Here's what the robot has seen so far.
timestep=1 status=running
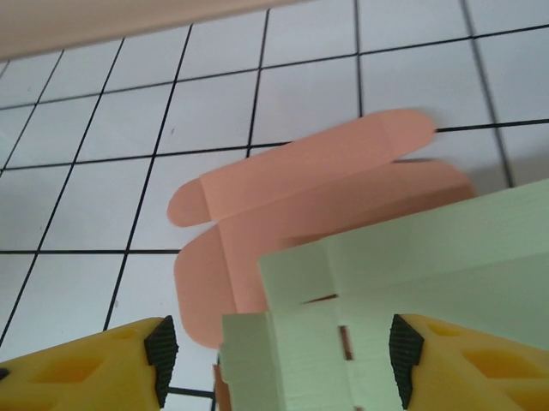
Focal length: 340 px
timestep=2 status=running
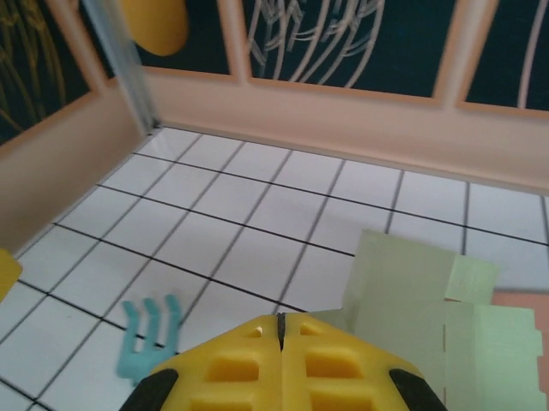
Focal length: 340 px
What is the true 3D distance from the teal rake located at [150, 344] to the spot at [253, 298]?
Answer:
13.0 cm
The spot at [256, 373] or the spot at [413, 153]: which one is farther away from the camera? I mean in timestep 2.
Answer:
the spot at [413, 153]
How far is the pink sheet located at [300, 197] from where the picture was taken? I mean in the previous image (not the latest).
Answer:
26.7 cm
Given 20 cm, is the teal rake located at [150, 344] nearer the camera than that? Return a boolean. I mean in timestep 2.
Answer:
false
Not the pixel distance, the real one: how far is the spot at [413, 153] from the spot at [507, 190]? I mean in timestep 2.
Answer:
14.9 cm
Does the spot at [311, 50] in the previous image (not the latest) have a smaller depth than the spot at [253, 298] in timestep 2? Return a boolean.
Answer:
true
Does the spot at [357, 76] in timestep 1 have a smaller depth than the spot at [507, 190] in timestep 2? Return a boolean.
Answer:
true
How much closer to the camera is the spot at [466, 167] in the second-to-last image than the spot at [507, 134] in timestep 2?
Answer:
24.7 cm
